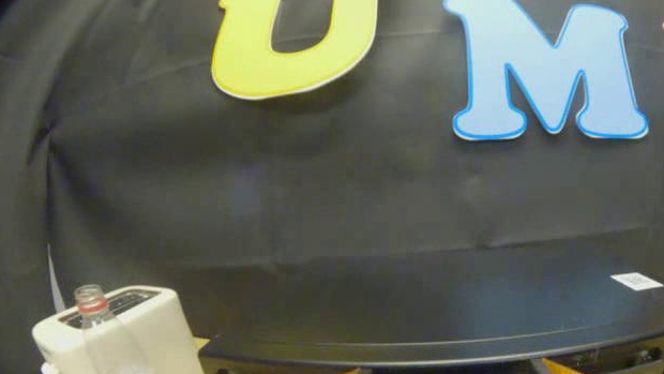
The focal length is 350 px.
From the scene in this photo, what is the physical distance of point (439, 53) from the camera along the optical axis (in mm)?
508

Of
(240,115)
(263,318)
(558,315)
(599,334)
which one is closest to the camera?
(599,334)

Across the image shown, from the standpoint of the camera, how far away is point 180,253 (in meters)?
0.59

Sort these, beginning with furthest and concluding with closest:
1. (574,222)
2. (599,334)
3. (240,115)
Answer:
(240,115), (574,222), (599,334)

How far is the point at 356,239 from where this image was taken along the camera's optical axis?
1.703 ft

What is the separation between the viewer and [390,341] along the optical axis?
17.6 cm

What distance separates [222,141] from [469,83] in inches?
16.58

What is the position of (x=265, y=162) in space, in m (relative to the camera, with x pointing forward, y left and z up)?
(0.552, 0.111, 0.046)

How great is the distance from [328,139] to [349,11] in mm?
269

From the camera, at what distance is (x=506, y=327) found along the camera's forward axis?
16.4 centimetres

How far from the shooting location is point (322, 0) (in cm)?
56.7

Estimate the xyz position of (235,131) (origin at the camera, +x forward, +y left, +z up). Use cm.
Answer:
(56.6, 17.0, 10.7)

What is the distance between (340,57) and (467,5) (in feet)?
0.83

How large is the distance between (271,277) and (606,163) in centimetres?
60.0

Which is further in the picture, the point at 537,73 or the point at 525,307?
the point at 537,73

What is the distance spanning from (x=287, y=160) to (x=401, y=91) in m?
0.21

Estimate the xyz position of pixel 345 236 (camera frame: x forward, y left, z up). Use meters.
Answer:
(0.523, -0.019, -0.085)

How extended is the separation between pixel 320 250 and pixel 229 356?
0.36m

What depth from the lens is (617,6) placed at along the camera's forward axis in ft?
1.43

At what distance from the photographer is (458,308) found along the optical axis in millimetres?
207

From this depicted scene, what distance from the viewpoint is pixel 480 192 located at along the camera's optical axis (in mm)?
480

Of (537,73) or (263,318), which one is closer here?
(263,318)

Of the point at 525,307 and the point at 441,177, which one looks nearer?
the point at 525,307
